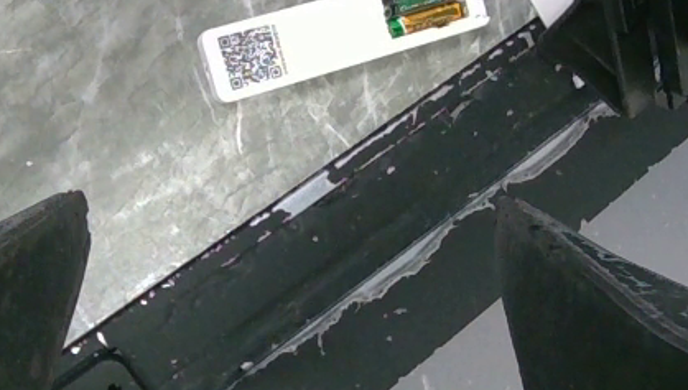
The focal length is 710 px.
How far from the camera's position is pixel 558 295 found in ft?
0.371

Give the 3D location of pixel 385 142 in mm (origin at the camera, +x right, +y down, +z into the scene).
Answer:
(22, -28, 377)

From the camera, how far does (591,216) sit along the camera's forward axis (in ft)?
1.378

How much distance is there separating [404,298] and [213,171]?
0.122 metres

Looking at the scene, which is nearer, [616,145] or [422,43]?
[422,43]

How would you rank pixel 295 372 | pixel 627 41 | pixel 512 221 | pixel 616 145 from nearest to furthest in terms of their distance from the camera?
pixel 512 221
pixel 627 41
pixel 295 372
pixel 616 145

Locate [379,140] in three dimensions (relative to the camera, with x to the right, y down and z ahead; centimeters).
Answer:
(1.8, -2.9, 37.5)

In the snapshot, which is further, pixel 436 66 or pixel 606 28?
pixel 436 66

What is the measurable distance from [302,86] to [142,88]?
79mm

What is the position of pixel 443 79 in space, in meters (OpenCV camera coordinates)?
(0.054, -0.063, 0.384)

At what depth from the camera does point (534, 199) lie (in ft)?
1.326

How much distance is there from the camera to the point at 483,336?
1.327 ft

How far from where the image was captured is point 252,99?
0.351 meters

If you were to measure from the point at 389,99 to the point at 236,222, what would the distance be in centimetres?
10.3

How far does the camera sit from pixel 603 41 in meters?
0.346

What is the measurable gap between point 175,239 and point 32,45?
0.113m

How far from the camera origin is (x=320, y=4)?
335 mm

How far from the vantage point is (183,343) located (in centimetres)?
35.2

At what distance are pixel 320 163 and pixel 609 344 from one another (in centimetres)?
27.9

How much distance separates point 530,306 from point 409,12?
9.93 inches

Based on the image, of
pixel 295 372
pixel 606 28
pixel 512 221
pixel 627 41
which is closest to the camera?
pixel 512 221

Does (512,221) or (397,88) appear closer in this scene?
(512,221)

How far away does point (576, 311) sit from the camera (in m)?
0.105
